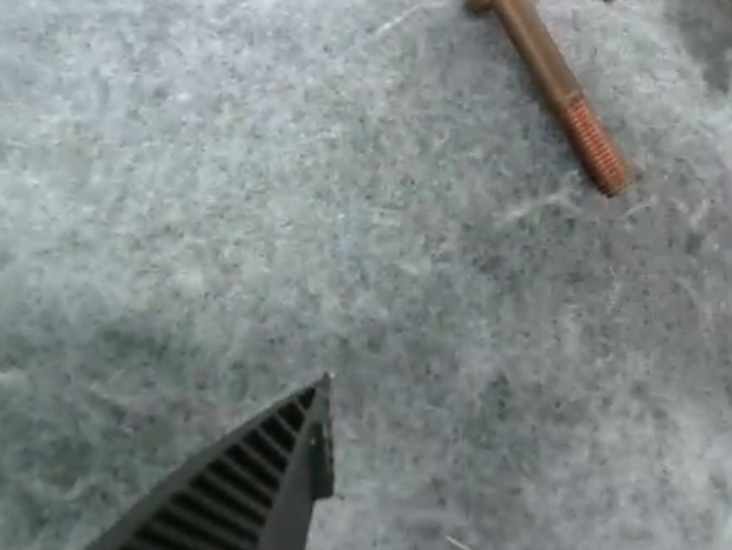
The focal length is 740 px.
The spot at pixel 52,481 lies at roughly 5 in from the camera.
The estimated depth of the spot at pixel 673,15 from the camera is 9 in.
The distance between the lens and the spot at pixel 362,278 is 7 in.
Straight-line distance, the spot at pixel 362,278 to the spot at pixel 508,441: 2 in.
As far as I can tell, the spot at pixel 508,441 is 7 in from the camera.
The range from the camera to the spot at pixel 640,450 is 7 in.
The spot at pixel 582,441 is at a depth of 7 in.
